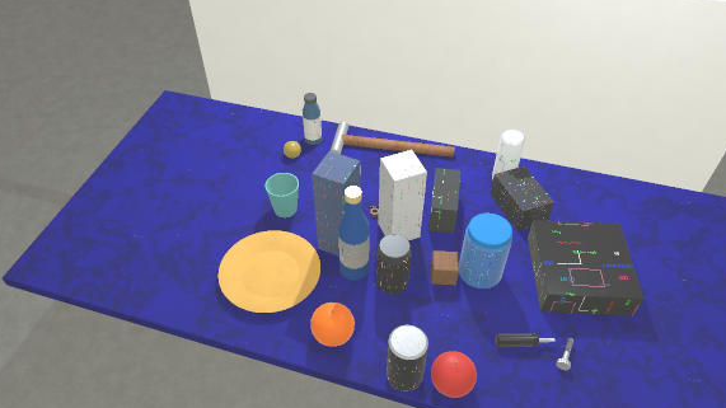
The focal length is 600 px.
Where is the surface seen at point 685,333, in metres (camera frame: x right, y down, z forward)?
(0.608, 0.245, 1.149)

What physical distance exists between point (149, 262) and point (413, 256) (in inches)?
22.31

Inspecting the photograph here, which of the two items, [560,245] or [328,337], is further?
[560,245]

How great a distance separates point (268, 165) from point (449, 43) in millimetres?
576

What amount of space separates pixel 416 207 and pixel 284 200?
11.36 inches

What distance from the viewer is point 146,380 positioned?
2062 millimetres

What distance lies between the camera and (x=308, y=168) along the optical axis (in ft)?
4.791

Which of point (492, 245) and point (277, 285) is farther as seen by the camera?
point (277, 285)

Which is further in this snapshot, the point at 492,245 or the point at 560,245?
the point at 560,245

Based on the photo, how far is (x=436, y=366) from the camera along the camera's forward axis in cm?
103.3

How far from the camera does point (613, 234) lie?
1239 mm

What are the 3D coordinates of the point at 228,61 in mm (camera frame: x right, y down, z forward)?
(-421, -443, 1851)

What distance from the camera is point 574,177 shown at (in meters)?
1.439

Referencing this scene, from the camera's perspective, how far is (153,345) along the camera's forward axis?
2159 millimetres

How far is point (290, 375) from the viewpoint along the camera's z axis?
6.828 ft

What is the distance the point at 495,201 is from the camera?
138.3 cm

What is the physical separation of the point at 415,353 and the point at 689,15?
100.2 centimetres
